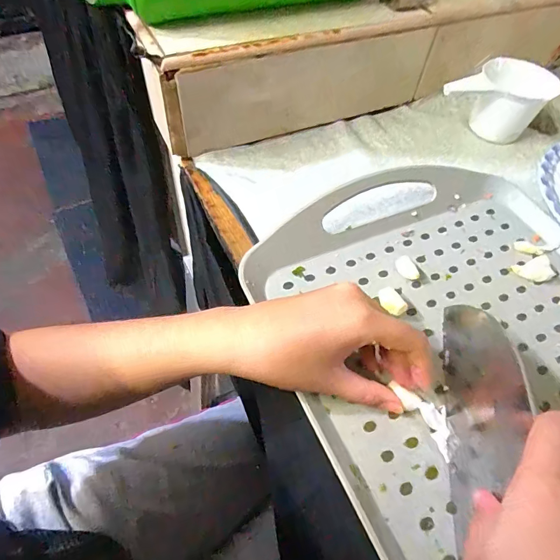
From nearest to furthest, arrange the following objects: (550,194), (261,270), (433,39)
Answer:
(261,270) < (550,194) < (433,39)

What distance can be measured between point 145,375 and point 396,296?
0.644 feet

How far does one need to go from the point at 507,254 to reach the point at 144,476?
0.416 meters

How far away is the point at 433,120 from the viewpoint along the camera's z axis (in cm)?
49.2

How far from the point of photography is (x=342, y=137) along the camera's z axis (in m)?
0.455

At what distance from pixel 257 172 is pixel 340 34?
15.3cm

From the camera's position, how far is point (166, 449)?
1.414 ft

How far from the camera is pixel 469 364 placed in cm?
30.9

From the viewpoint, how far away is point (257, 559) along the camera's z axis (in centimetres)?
38.0

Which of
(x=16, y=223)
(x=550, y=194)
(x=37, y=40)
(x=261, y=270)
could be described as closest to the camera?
(x=261, y=270)

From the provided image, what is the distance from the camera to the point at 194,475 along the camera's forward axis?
0.413m

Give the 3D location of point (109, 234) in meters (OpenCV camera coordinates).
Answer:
(-0.543, -0.145, 1.264)

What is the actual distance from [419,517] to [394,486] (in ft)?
0.069

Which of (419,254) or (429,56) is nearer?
(419,254)

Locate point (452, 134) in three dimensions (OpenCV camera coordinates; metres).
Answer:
(0.207, -0.174, 0.478)

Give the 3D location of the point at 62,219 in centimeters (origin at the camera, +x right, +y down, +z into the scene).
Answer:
(-68.6, -19.1, 125.3)

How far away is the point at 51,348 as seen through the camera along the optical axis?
0.953 feet

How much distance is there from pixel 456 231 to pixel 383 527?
0.265 meters

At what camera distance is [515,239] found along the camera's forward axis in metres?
0.377

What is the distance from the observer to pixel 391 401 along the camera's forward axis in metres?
0.269

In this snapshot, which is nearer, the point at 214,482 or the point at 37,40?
the point at 214,482

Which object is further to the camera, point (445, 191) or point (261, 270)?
point (445, 191)
